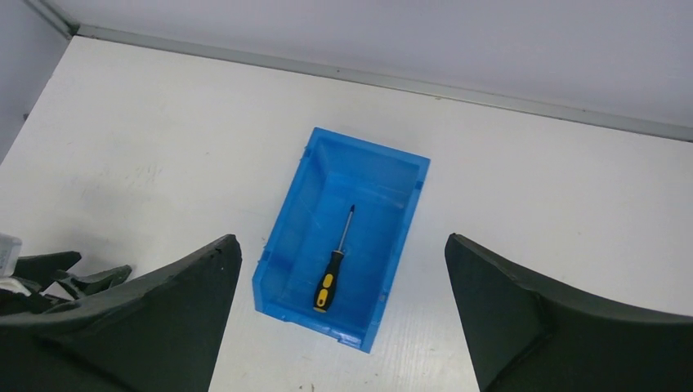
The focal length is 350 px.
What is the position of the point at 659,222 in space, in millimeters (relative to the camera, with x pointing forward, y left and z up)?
(493, -442, -33)

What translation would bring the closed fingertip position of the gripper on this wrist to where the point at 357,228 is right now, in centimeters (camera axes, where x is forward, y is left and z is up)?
(36.7, -1.6, -2.5)

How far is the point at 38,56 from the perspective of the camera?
0.66m

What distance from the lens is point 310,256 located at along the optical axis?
1.664ft

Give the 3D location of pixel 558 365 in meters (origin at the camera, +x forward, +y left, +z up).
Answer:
(0.072, -0.043, -0.034)

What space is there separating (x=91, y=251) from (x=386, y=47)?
0.54 m

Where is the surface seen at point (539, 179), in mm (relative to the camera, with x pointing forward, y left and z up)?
(522, -287, 30)

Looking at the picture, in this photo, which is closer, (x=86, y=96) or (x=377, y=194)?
(x=377, y=194)

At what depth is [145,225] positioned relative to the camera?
0.54 metres

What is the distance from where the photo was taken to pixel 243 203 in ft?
1.77

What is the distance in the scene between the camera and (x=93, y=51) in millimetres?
652

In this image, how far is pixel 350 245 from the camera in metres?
0.51

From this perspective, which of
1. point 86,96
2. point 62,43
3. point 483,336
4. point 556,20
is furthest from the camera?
point 62,43

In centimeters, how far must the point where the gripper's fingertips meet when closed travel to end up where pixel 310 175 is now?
31.9

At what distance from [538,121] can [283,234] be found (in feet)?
1.41

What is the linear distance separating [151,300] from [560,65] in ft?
1.83

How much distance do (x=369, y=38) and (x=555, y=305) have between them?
513 millimetres

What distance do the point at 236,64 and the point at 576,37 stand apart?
0.52 metres

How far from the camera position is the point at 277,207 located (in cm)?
53.5

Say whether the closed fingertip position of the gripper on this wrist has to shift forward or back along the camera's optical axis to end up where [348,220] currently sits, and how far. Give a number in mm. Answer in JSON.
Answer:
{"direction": "forward", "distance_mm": 367}

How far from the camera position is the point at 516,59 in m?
0.48

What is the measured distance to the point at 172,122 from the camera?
0.59m

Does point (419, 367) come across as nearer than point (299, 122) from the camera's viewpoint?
Yes

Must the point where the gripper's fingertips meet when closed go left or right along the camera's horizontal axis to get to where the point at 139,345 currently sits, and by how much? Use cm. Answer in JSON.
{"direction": "left", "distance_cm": 4.4}

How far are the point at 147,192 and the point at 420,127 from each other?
445 millimetres

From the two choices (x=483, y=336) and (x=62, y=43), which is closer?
(x=483, y=336)

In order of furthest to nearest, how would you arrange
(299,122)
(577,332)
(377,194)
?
(299,122)
(377,194)
(577,332)
